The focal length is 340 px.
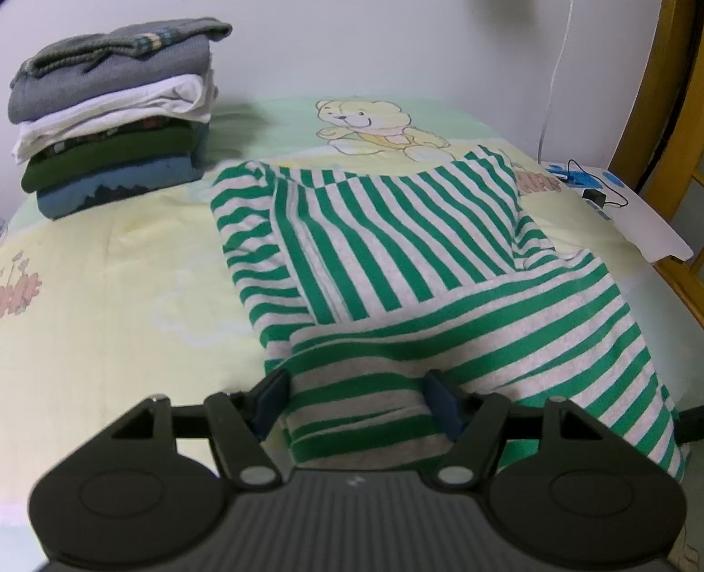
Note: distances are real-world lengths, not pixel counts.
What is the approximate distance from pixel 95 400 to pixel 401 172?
34.1cm

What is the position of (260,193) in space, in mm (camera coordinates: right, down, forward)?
(-65, -66, 226)

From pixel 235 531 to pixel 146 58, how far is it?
1.055ft

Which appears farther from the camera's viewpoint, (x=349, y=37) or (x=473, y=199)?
(x=349, y=37)

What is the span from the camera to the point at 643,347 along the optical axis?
16.4 centimetres

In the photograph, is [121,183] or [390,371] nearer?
[390,371]

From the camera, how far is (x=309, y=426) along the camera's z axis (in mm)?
132

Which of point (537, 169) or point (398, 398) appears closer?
point (398, 398)

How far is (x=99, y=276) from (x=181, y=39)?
215 mm

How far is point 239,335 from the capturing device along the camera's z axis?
18.9cm

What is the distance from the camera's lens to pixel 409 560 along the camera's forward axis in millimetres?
35

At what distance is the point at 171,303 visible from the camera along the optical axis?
20.1 cm

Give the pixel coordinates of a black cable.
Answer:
(594,197)

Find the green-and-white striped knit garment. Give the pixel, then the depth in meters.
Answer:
(394,248), 0.202 meters

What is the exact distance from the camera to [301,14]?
0.409 meters

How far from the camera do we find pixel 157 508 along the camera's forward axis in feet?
0.133

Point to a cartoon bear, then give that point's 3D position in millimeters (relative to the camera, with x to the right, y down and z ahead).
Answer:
(366, 121), at (20, -246, 463)

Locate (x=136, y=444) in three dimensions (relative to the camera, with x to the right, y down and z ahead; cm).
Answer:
(-4.9, 3.5, 5.8)

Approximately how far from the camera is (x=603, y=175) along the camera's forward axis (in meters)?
0.846

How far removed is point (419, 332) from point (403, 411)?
0.146ft
